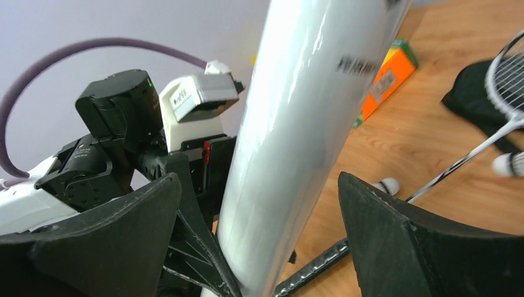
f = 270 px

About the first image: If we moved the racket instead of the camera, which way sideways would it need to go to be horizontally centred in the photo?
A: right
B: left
B
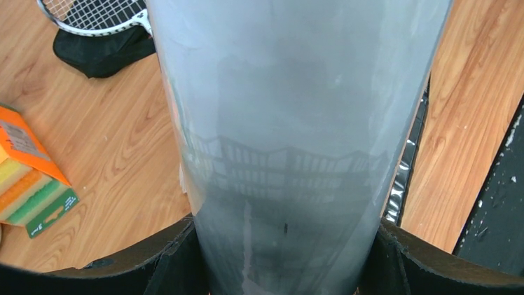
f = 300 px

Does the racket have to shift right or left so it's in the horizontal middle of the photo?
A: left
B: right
B
